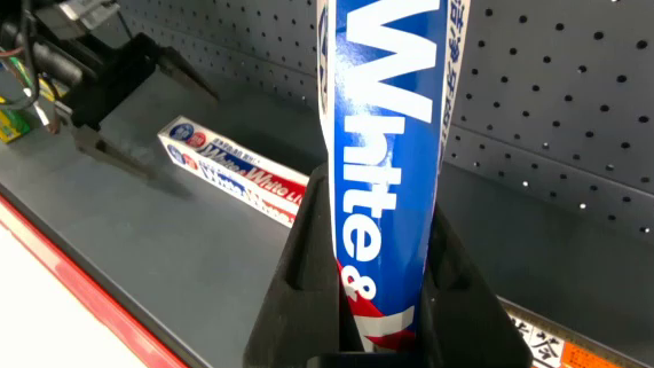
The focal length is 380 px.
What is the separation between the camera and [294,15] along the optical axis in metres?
0.371

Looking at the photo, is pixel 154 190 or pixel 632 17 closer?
pixel 632 17

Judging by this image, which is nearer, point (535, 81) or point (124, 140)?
point (535, 81)

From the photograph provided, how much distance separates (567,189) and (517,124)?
7.4 cm

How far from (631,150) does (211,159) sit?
1.112 feet

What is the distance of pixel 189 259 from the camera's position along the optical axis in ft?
1.090

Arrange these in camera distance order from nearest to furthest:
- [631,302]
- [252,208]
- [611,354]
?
[611,354], [631,302], [252,208]

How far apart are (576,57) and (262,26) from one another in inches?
11.76

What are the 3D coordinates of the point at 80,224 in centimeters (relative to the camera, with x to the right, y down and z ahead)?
(-24.0, 3.9, 37.3)

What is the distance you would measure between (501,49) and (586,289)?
0.637ft

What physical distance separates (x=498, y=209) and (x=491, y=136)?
0.215ft

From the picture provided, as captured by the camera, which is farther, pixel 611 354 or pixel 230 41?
pixel 230 41

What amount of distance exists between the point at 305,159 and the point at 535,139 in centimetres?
21.5

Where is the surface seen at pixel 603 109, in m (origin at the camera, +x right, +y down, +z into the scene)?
(0.196, -0.053, 0.257)

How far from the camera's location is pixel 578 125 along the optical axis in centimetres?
27.3

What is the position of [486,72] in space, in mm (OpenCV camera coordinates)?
(125, -87, 290)

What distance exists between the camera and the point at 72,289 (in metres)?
0.358

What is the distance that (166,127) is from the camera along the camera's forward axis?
39.3 cm

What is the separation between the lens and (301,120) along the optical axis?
1.428ft

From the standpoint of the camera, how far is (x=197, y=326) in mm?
294

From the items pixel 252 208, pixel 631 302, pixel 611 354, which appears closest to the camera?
pixel 611 354

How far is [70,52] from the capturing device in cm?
33.5

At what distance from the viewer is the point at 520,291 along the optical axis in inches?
11.15
